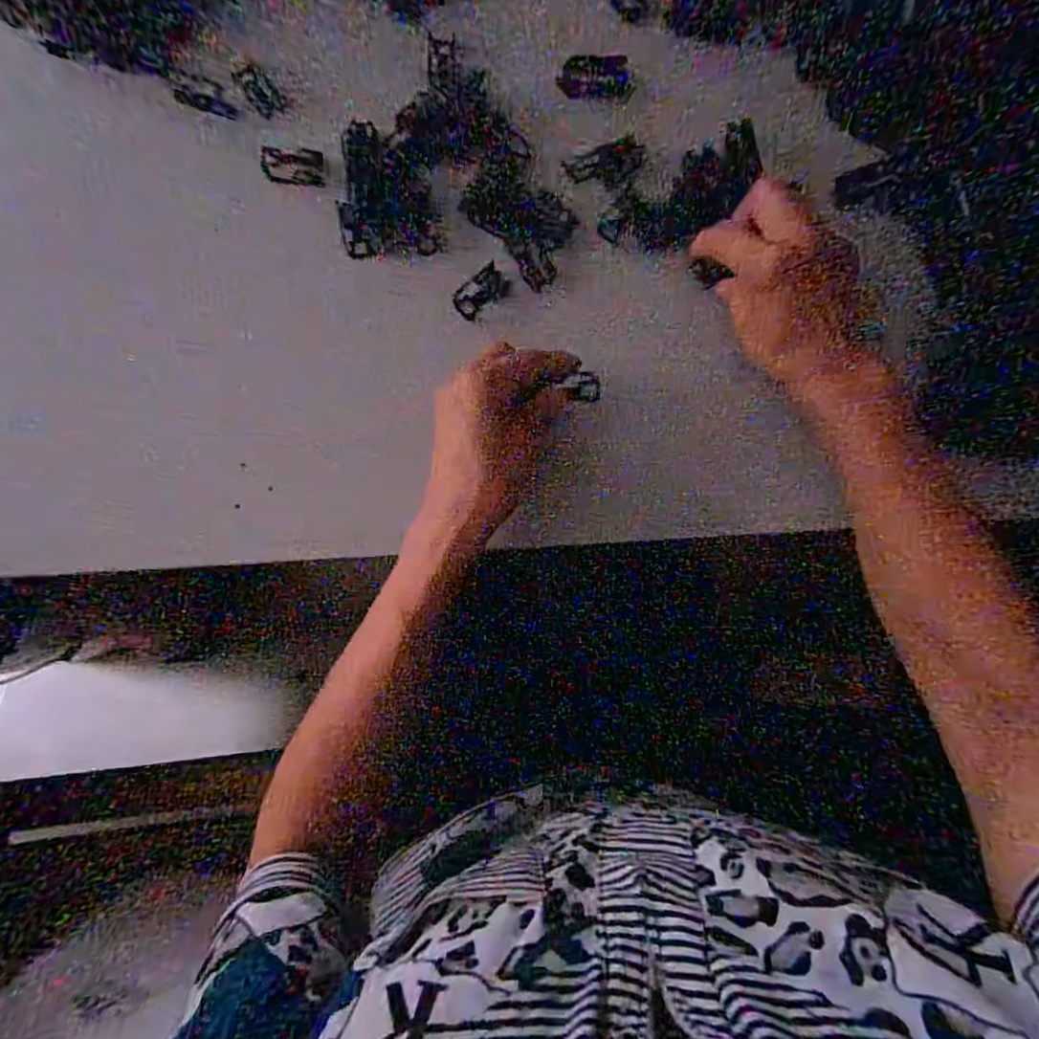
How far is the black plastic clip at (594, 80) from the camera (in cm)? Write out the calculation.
Opposite edges: (555, 78), (632, 79)
Actual size ~ 5.5 cm
Apparent size = sqrt((632 - 555)**2 + (79 - 78)**2) = 77 px
Focal length ~ 560 px
Distance = focal length * actual size / apparent size = 560 * 5.5 / 77 = 40.0 cm
